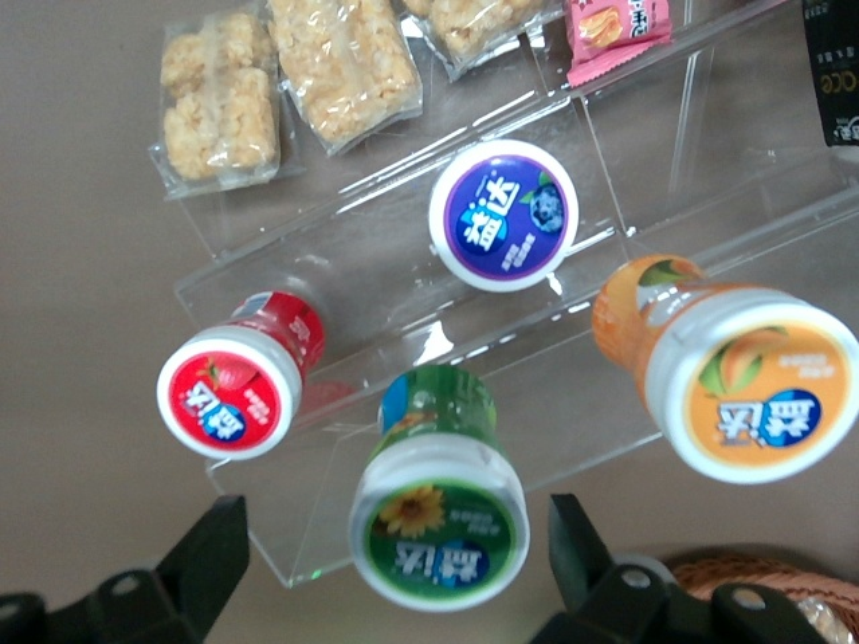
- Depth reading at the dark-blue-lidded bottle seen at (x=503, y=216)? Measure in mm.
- It's about 187 millimetres away.
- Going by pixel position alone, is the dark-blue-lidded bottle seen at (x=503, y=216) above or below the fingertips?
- The dark-blue-lidded bottle seen at (x=503, y=216) appears above the fingertips in the photo.
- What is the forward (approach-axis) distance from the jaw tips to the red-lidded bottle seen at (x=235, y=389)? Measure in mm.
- That'd be 55 millimetres.
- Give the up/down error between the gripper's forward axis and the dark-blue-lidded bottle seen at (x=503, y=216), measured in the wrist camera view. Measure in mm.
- Roughly 87 millimetres up.
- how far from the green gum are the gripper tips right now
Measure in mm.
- Estimated at 12 millimetres.
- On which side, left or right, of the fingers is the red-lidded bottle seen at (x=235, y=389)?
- Left, no doubt.
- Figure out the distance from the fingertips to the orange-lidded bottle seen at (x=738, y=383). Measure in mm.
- About 101 millimetres straight-line.
